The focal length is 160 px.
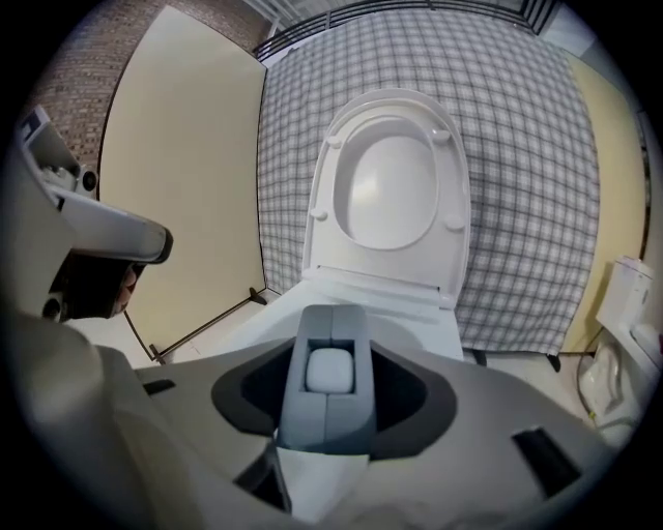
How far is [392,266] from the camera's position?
32.8cm

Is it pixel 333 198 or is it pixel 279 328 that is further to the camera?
pixel 333 198

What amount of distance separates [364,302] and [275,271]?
2.742 ft

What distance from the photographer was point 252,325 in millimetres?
247

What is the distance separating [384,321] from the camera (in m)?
0.284

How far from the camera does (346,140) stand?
316 mm

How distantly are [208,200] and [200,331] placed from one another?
2.386 ft

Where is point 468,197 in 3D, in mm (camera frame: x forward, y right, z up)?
(241, 272, 134)

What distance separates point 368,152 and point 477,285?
0.618 m

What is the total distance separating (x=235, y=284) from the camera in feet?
3.010

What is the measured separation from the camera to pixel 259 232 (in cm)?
103.5

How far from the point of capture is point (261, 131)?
80.5 centimetres

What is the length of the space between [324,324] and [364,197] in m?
0.361

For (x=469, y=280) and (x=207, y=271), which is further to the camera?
(x=207, y=271)

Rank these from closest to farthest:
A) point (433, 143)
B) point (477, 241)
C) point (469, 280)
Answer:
point (433, 143) → point (477, 241) → point (469, 280)

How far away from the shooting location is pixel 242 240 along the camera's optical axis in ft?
3.047

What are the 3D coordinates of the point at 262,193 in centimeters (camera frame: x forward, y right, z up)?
(92.4, -46.2, 46.4)

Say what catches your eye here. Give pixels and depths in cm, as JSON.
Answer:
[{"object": "raised lid", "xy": [393, 176], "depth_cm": 33.6}]
